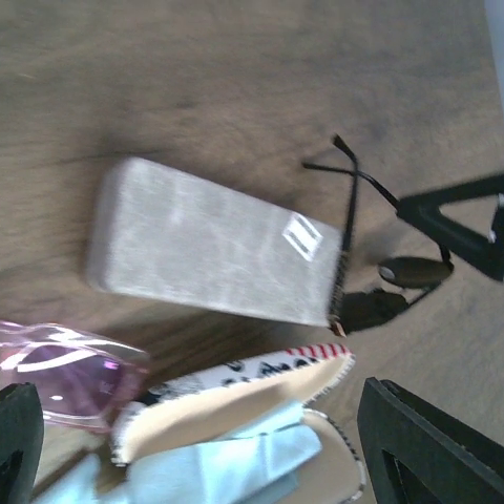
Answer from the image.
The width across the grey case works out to 6.5 cm.
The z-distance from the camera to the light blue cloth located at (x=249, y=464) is 24.0 cm.
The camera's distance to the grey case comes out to 20.5 cm.
